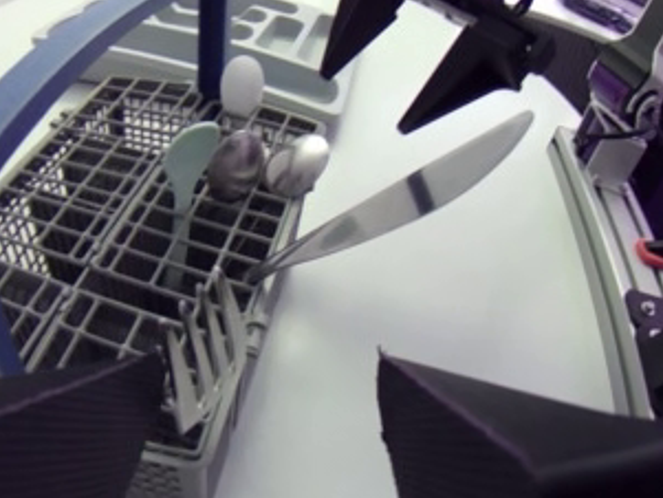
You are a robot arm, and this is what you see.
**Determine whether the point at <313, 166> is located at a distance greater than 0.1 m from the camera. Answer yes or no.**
yes

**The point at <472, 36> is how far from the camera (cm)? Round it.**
26

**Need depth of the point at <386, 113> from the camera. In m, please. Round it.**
0.56

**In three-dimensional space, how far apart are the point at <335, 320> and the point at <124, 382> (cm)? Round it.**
26

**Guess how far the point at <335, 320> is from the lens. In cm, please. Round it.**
35

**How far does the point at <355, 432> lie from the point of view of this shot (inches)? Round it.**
11

